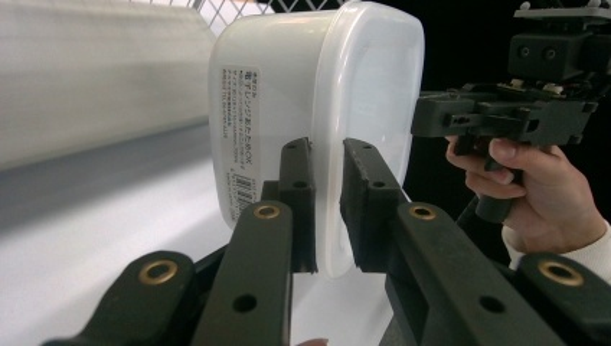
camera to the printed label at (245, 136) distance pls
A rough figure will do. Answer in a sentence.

It's about 16 centimetres away.

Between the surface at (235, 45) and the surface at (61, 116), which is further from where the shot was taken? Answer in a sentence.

The surface at (61, 116) is the more distant one.

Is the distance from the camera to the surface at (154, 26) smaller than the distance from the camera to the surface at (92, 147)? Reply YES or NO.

NO.

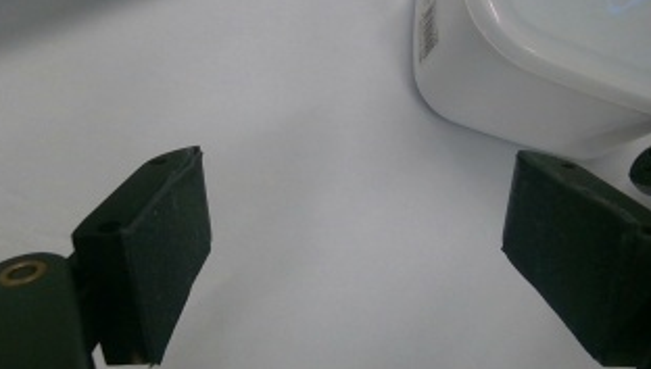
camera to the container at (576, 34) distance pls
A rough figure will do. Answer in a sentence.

It's about 17 centimetres away.

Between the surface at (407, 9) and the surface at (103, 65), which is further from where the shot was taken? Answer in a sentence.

The surface at (407, 9) is the more distant one.

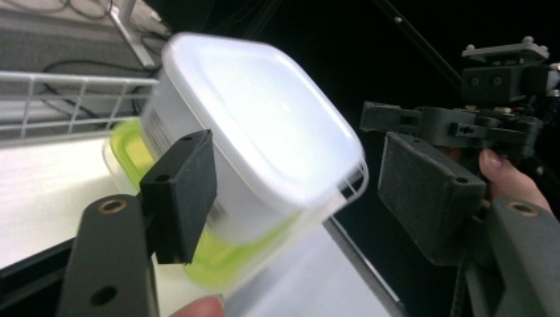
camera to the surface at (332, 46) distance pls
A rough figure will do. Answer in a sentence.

It's about 133 centimetres away.

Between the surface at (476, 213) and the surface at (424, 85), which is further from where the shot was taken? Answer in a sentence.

The surface at (424, 85) is the more distant one.

